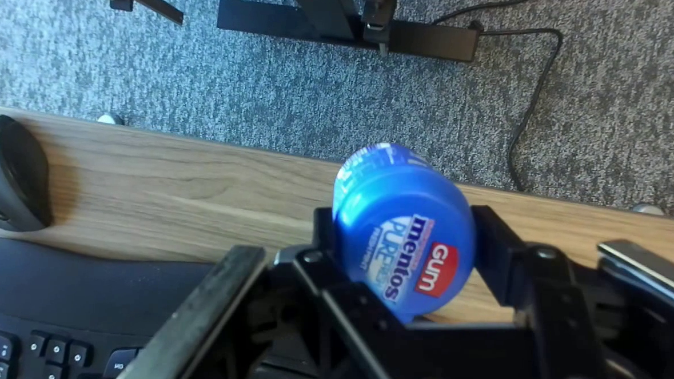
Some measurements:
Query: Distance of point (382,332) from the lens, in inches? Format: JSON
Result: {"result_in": 3.3}
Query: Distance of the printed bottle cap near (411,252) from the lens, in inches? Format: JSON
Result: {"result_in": 5.8}
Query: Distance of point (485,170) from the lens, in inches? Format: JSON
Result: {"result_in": 40.4}
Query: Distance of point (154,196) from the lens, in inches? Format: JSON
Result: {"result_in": 14.0}
